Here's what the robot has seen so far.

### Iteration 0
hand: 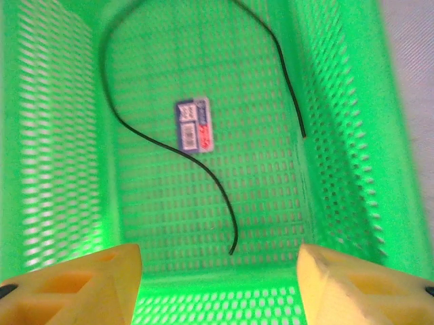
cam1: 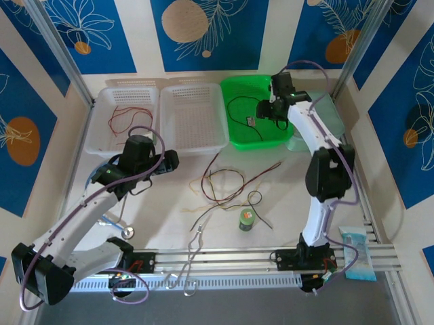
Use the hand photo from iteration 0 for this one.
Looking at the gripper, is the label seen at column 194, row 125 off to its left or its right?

left

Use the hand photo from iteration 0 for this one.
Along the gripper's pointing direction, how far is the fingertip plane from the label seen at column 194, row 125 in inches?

7.1


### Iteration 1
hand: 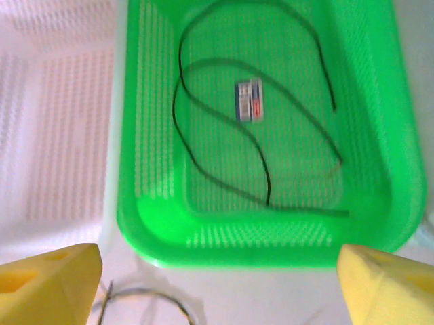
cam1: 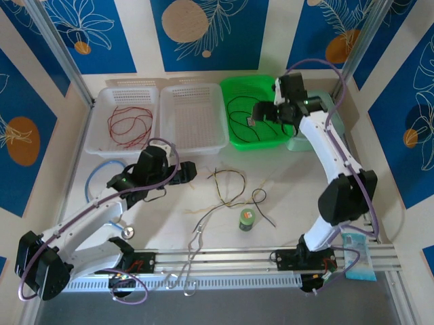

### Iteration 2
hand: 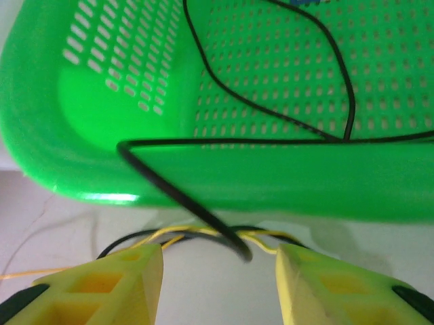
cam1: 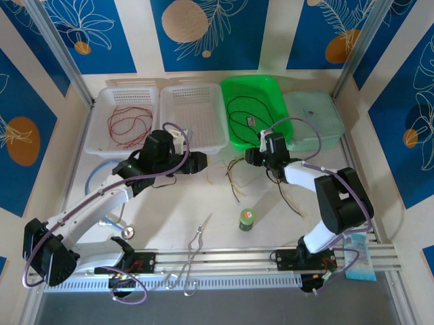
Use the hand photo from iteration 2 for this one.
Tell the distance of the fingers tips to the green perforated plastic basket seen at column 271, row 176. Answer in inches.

1.8

